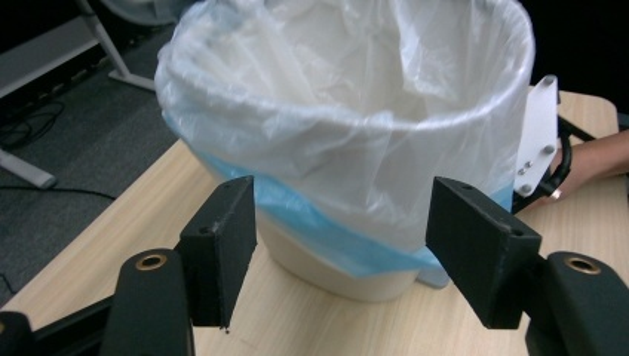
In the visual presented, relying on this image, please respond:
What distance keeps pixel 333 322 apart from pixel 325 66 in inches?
10.05

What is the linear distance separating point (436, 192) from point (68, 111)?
2218 millimetres

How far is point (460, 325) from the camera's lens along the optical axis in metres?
0.307

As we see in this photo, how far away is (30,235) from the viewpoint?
1262 mm

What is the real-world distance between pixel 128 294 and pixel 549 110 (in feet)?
0.951

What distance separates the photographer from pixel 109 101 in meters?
1.801

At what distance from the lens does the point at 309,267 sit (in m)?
0.309

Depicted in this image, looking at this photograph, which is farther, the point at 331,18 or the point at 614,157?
the point at 614,157

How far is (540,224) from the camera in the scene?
14.39 inches

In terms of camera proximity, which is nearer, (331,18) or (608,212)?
(331,18)

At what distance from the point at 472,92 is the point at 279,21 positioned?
0.170 metres

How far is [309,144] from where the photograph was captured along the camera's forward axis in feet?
0.493

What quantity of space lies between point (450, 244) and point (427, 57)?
0.210 metres

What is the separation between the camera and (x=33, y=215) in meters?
1.322

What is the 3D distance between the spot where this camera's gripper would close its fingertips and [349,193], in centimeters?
4.5

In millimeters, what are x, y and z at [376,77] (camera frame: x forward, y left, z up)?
(307, -59, 96)

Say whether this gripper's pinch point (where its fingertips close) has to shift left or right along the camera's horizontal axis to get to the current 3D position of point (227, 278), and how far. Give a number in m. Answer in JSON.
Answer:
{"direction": "left", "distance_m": 0.030}

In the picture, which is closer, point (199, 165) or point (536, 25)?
point (199, 165)

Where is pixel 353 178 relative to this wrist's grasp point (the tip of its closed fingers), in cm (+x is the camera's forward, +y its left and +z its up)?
(3.9, -0.9, 0.7)

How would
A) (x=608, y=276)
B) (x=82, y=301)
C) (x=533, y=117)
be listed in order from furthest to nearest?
1. (x=82, y=301)
2. (x=533, y=117)
3. (x=608, y=276)

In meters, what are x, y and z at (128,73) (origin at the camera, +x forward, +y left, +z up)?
(1.892, 1.102, 0.620)

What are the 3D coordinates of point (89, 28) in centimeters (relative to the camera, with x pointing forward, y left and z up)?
(170.8, 120.2, 79.9)

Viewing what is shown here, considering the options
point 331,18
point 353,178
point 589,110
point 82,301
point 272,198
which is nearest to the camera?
point 353,178

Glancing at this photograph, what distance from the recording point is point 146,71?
1.974 m

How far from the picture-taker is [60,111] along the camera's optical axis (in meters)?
1.783

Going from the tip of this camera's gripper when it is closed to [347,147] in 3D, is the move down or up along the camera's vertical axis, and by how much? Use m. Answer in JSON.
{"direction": "up", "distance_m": 0.021}

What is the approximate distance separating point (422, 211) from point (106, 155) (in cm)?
171.2
